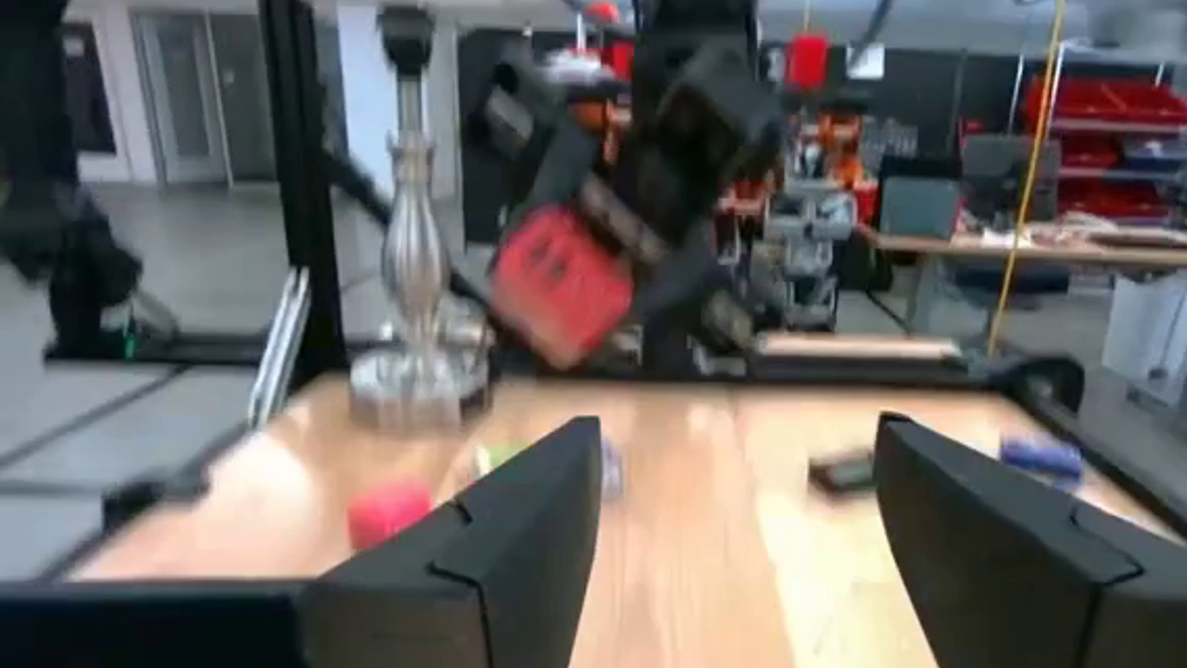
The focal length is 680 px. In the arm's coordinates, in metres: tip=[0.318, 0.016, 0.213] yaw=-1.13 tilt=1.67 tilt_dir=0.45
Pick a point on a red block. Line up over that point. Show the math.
Red block: at (391, 508)
Going straight down, the gripper lands: below the image
Offset right in the image ≈ -0.173 m
Offset up in the image ≈ 0.257 m
Image right, in the arm's axes = (cos(yaw), sin(yaw)) = (cos(-1.13), sin(-1.13)) = (0.427, -0.904)
Image up, in the arm's axes = (-sin(yaw), cos(yaw)) = (0.904, 0.427)
Move = offset right * image right + offset up * image up = -0.173 * (0.427, -0.904) + 0.257 * (0.904, 0.427) = (0.158, 0.266) m
Target = tip + move = (0.318, 0.016) + (0.158, 0.266) = (0.476, 0.282) m
Length of the move = sqrt(0.158^2 + 0.266^2) = 0.309 m
Lined up to begin with (within 0.02 m)? 0.309 >= 0.02, so no
